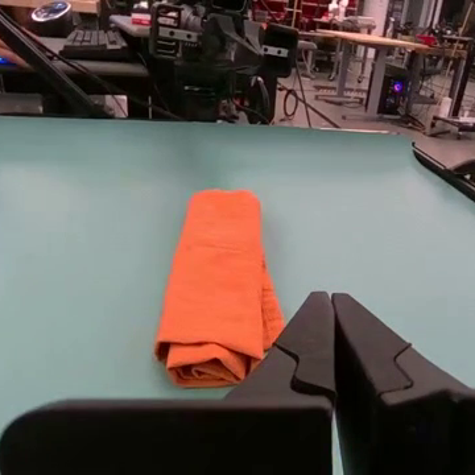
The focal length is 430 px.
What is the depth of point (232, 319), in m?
0.28
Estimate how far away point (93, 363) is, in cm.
27.8
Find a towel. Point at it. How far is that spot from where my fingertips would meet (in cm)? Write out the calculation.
Where the fingertips would meet: pixel (325, 313), depth ≈ 10.9 cm
Towel: pixel (221, 327), depth ≈ 27.1 cm
Ahead = object depth - fingertip depth = 27.1 - 10.9 = 16.2 cm
Right of the fingertips ≈ -5.0 cm
Down from the fingertips ≈ 3.7 cm
Distance = √(ahead² + right² + down²) = √(16.2² + (-5.0)² + 3.7²) = 17.4 cm
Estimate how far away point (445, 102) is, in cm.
379.7
